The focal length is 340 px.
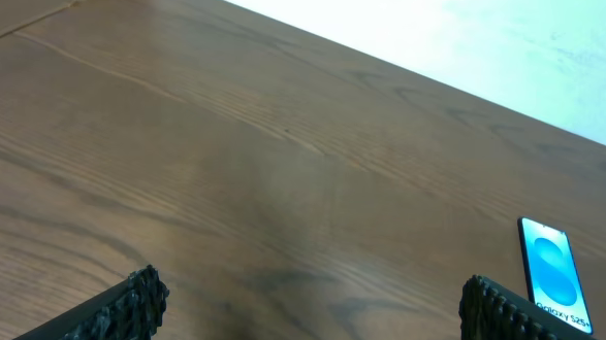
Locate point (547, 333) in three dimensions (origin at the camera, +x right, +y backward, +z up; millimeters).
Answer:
(49, -65, -33)

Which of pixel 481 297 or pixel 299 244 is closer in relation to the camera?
pixel 481 297

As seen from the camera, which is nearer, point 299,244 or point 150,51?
point 299,244

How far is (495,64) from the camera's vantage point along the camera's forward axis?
0.662 metres

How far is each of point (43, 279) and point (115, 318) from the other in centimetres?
31.1

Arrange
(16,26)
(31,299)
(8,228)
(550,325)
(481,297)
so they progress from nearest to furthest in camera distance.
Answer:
1. (550,325)
2. (481,297)
3. (31,299)
4. (8,228)
5. (16,26)

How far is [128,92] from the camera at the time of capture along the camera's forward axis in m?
0.495

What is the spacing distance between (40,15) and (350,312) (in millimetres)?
665

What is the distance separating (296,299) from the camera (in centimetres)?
35.3

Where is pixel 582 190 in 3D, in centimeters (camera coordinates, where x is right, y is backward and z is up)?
(50.6, -58.6, -3.6)

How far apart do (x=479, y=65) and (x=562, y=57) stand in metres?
0.142

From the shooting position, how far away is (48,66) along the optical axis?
1.620 feet

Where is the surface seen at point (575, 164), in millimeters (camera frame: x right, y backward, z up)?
(532, -634, 11)

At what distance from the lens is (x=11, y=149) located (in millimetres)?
393

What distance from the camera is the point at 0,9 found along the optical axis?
21.77 inches

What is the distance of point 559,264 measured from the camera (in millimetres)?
452

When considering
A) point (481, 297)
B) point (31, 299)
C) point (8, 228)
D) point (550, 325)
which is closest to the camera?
point (550, 325)

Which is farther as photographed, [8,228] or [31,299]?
[8,228]

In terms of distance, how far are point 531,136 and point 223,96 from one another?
601 millimetres

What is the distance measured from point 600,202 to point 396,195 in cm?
40.6

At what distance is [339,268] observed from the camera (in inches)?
15.18

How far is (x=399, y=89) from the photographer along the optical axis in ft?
2.182

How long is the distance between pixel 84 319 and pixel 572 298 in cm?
54.8
